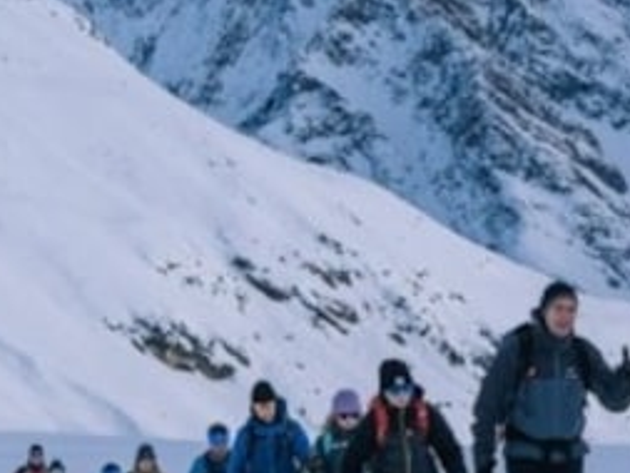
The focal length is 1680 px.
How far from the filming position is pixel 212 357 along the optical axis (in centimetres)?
7823

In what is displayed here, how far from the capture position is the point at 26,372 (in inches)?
2527

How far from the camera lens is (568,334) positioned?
10.7 meters

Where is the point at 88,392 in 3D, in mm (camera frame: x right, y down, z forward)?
(-8431, 5885, 64960)

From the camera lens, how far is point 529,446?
409 inches

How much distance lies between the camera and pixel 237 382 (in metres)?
78.8

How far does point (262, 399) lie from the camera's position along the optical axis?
16.0 m

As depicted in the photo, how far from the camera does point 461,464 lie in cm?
1279

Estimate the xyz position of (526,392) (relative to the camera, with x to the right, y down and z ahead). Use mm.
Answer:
(1318, 975, 10463)

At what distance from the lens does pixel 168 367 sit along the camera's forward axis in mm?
73022

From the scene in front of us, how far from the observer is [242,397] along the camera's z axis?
7674cm
